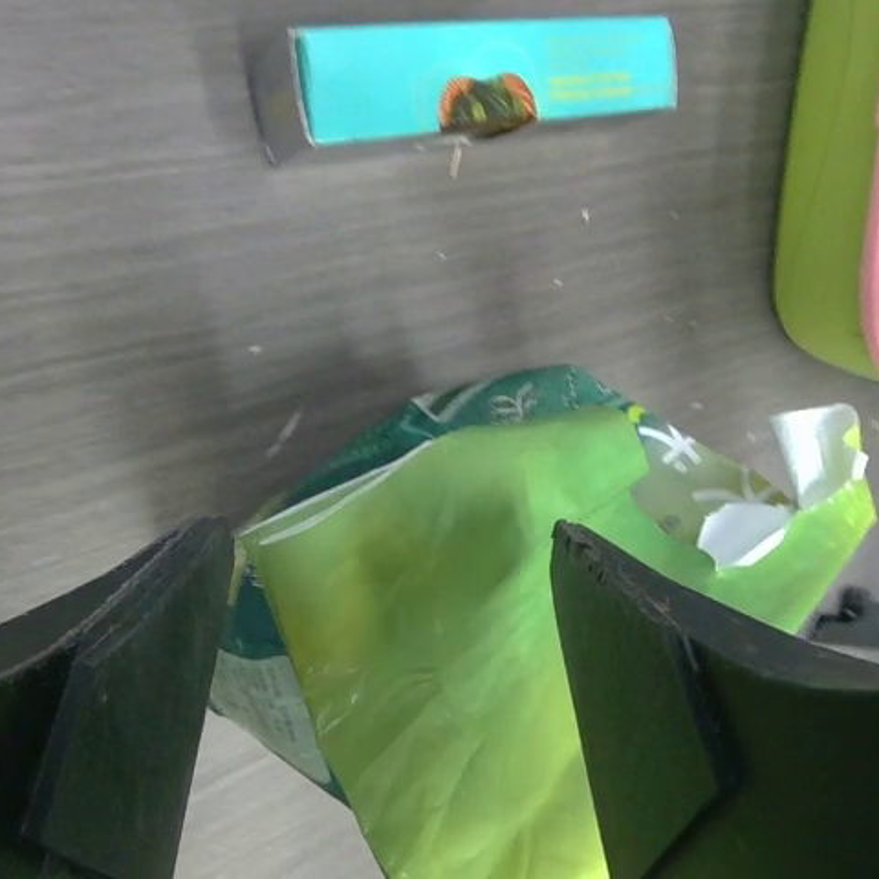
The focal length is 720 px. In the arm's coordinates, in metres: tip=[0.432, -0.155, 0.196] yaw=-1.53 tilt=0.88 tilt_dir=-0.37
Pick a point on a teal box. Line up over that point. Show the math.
Teal box: at (359, 83)
Where the gripper would land: (388, 531)
Error right in the picture ≈ 0.047 m (measured parallel to the ground, though from here the point appears left of the landing spot)
Error up in the picture ≈ 0.141 m
Picture right, in the arm's axes = (cos(yaw), sin(yaw)) = (cos(-1.53), sin(-1.53)) = (0.041, -0.999)
Picture up, in the arm's axes = (-sin(yaw), cos(yaw)) = (0.999, 0.041)
Move = error right * picture right + error up * picture up = 0.047 * (0.041, -0.999) + 0.141 * (0.999, 0.041) = (0.143, -0.041) m
Target = tip + move = (0.432, -0.155) + (0.143, -0.041) = (0.575, -0.196) m
Distance to move = sqrt(0.143^2 + (-0.041)^2) = 0.149 m
Lined up before the move (within 0.02 m)? 0.149 >= 0.02, so no
